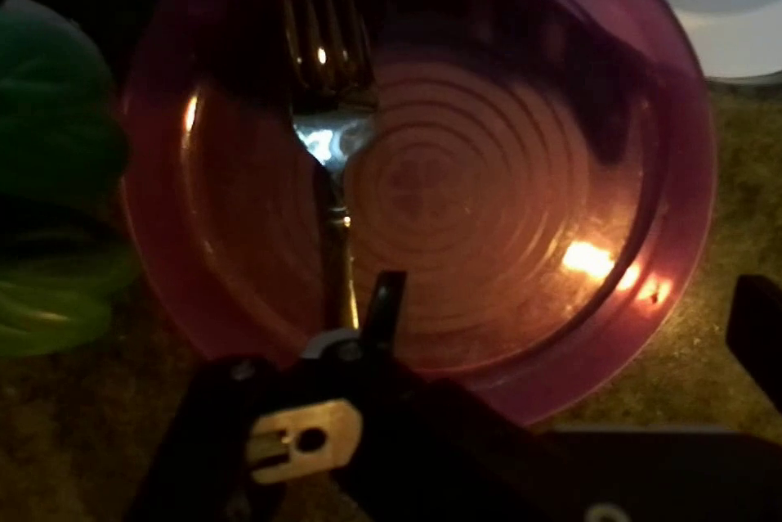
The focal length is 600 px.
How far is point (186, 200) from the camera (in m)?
0.196
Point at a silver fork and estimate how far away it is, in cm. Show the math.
Pixel: (328, 44)
Edge pixels: (300, 141), (374, 131)
Apparent size = √((374 - 300)² + (141 - 131)²) = 75 px
Real size ≈ 2.3 cm
Distance = focal length · real size / apparent size = 600 · 2.3 / 75 = 18.4 cm
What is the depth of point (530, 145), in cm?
20.3
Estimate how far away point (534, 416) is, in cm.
22.5
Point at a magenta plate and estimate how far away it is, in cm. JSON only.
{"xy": [531, 181], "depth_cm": 20.8}
